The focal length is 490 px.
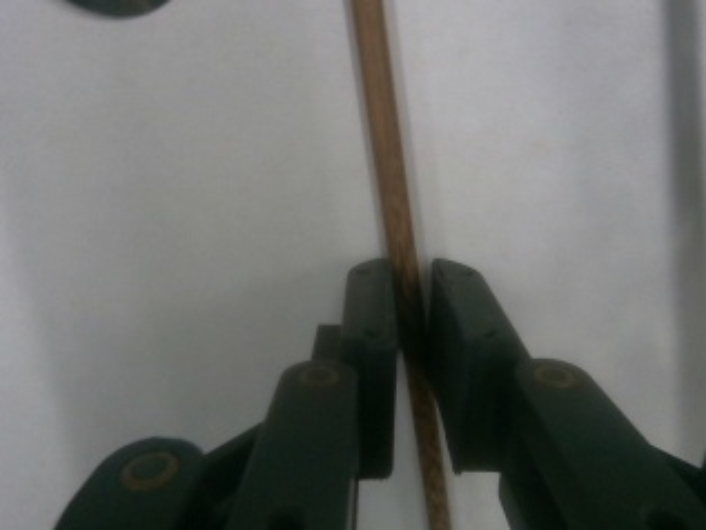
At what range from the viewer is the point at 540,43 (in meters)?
0.100

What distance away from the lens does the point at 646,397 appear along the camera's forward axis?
11.3cm

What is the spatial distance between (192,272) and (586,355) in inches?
3.63

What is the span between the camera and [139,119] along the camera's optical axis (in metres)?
0.102

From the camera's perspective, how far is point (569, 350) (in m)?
0.111

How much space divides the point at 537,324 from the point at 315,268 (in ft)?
0.172

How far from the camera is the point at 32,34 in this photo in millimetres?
100

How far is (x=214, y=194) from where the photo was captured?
10.5 centimetres

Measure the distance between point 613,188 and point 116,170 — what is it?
0.353 ft

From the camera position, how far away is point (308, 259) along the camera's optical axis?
108 millimetres

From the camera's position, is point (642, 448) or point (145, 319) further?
point (145, 319)

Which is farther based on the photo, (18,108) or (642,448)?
(18,108)

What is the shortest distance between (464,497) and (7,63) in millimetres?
139

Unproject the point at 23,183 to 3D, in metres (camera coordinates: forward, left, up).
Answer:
(0.105, 0.070, 0.017)

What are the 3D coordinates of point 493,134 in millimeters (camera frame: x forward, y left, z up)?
(103, -30, 28)

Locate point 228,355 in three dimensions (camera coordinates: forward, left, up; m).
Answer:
(0.111, 0.028, -0.021)

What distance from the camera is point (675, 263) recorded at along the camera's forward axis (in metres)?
0.107

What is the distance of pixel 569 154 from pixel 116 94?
9.7cm

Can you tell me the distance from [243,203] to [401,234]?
3.5cm

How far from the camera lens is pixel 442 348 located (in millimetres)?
83

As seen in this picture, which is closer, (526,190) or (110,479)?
(110,479)
